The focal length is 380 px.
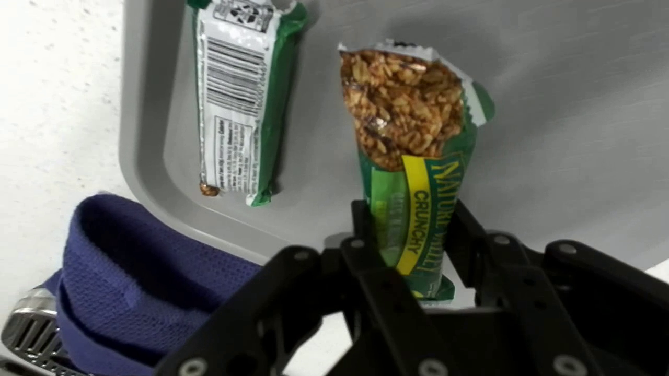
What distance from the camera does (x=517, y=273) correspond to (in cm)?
9.9

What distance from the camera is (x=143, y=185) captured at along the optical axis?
0.810 feet

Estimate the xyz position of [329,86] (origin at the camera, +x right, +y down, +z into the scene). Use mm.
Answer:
(-4, -48, 191)

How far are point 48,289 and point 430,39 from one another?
0.37 m

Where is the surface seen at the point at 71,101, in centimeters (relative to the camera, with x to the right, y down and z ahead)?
(-15.8, -4.9, 22.7)

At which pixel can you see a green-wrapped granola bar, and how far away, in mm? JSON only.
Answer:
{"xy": [407, 104], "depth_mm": 123}

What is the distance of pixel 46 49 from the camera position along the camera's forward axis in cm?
20.5

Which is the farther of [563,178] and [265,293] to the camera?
[563,178]

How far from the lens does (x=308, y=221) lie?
0.858ft

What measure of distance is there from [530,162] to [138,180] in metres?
0.23

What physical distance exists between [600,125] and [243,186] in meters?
0.18

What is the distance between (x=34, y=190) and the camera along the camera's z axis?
291 millimetres

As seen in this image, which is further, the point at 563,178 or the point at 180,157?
the point at 180,157

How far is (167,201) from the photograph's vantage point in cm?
25.8

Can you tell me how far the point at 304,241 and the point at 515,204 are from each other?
0.14 metres

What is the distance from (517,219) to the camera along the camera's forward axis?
0.23 m

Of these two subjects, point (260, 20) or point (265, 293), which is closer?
point (265, 293)

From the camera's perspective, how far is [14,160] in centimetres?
27.1
